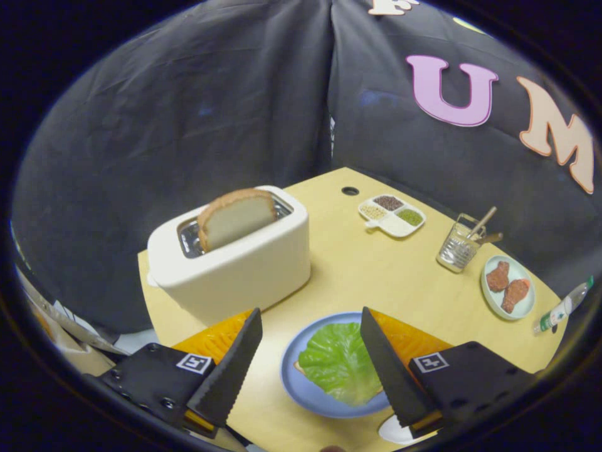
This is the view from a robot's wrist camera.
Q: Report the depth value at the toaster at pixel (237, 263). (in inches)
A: 8.2 in
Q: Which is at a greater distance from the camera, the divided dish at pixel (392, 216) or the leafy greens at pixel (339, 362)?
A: the divided dish
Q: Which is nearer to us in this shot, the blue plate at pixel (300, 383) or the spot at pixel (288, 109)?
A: the blue plate at pixel (300, 383)
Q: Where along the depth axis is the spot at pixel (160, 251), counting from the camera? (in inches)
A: 7.8 in
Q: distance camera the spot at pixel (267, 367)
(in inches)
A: 8.9 in
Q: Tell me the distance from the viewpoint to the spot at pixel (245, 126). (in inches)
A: 23.1 in
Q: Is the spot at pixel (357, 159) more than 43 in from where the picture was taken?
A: no
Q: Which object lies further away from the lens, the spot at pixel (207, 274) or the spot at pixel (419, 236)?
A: the spot at pixel (419, 236)
